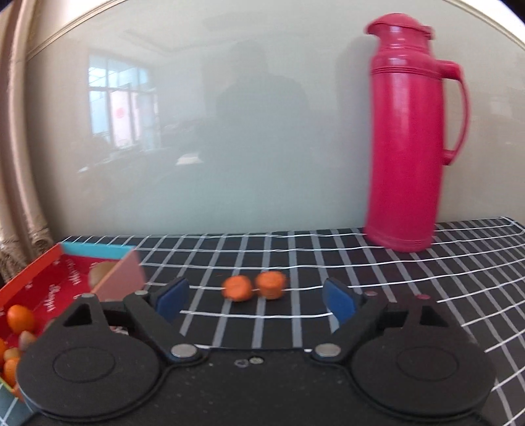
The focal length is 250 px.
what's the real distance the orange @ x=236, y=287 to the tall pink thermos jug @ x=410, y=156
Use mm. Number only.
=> 303
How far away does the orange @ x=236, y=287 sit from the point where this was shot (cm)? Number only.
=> 27.1
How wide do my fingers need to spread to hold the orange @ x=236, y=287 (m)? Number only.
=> 0.035
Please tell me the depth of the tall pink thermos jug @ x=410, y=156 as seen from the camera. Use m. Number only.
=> 0.296
